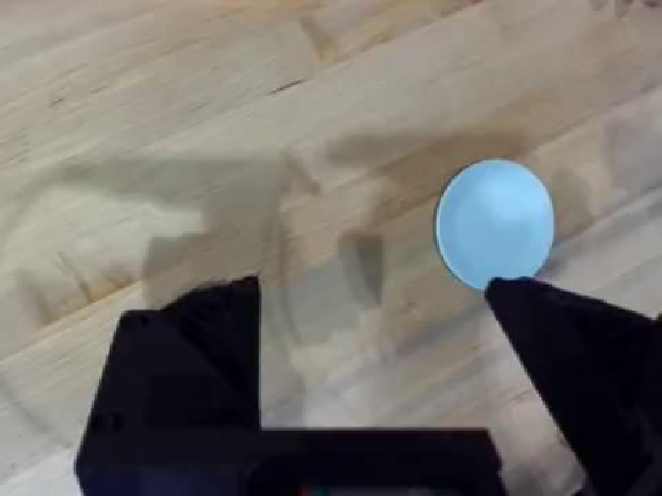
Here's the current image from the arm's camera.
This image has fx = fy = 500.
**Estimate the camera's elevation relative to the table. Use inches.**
15.7

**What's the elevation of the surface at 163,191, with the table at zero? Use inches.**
0.0

